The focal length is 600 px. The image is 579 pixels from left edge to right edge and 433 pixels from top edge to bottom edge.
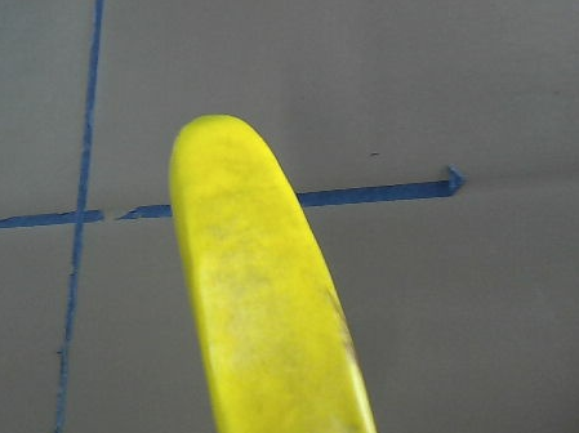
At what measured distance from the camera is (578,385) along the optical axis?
0.317 meters

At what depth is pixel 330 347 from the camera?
0.134 meters

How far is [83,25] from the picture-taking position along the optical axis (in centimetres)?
54.3

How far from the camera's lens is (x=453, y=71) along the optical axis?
1.261 ft

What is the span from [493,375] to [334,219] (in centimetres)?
13.6

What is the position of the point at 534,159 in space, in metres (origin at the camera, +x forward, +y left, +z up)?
(0.352, -0.141, 0.033)

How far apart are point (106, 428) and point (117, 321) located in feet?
0.264

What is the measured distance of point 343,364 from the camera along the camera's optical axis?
0.133 meters

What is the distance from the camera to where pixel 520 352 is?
332mm

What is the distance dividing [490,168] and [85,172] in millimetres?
326

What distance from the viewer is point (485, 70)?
14.78 inches

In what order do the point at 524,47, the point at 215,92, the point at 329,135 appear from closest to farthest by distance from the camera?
the point at 524,47
the point at 329,135
the point at 215,92

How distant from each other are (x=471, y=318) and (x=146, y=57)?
33.4 centimetres

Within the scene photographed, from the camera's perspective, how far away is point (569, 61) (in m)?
0.356

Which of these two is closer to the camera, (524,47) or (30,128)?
(524,47)

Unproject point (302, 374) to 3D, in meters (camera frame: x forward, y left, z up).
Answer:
(0.130, -0.003, -0.035)

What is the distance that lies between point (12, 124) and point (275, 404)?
518 millimetres

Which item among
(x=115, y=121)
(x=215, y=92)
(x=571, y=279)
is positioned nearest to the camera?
(x=571, y=279)

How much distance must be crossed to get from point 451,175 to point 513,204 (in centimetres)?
4.0

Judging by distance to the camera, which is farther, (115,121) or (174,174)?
(115,121)

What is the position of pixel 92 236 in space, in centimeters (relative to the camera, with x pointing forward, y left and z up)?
(48.5, 16.3, -1.6)

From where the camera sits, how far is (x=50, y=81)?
0.546 metres
